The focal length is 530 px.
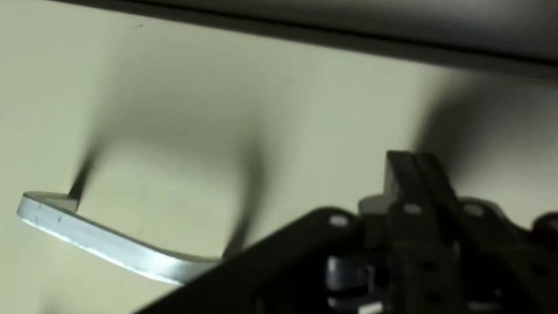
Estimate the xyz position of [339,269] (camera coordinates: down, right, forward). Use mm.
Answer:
(25, 14, 119)

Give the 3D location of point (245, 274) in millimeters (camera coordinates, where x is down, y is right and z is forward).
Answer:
(22, -6, 102)

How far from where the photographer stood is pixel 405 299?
88 millimetres

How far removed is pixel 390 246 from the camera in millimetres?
107

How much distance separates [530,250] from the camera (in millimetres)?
101

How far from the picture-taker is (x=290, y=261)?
10.5cm

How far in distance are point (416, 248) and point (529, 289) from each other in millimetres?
21

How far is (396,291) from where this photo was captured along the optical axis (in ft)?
0.303

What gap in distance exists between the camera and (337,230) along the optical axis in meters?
0.116

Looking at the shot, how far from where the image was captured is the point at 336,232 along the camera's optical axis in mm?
115

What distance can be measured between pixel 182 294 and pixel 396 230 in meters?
0.048

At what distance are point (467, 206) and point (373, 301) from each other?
33 mm

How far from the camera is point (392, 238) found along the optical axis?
0.366ft

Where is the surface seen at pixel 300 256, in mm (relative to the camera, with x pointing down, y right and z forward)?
(20, 4, 107)

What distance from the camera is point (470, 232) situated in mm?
117
